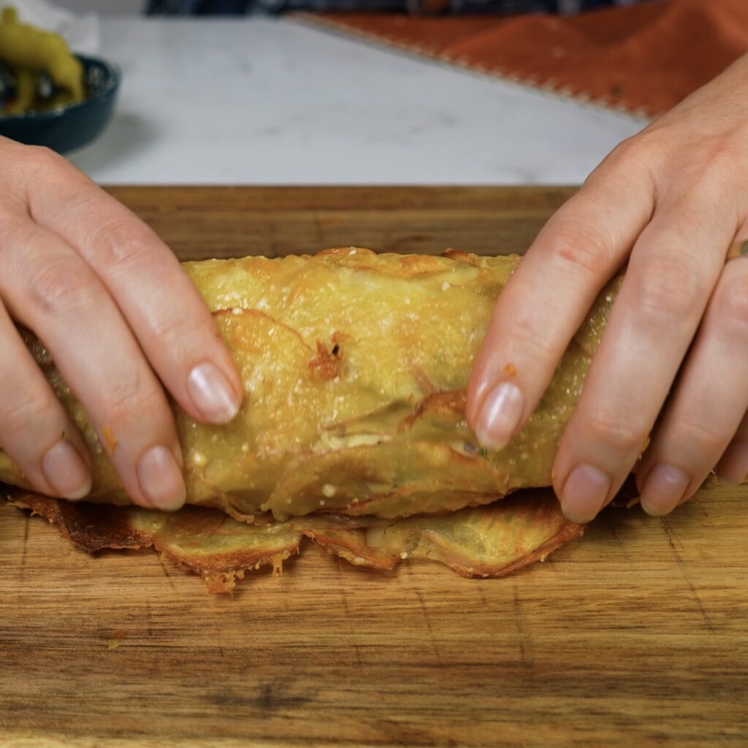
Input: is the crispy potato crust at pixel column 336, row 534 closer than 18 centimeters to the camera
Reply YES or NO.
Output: NO
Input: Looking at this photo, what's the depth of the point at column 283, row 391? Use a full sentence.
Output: The depth of the point at column 283, row 391 is 34.6 centimeters.
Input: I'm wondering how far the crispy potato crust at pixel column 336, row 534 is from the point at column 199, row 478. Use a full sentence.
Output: A straight line from the point at column 199, row 478 to the crispy potato crust at pixel column 336, row 534 would be 3.6 centimeters long.
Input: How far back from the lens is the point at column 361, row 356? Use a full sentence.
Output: The camera is separated from the point at column 361, row 356 by 34.8 centimeters.
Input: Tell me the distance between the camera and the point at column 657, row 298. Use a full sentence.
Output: As far as I can tell, the point at column 657, row 298 is 32.2 centimeters from the camera.
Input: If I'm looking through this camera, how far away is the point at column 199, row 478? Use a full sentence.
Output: The point at column 199, row 478 sits 34.9 centimeters from the camera.
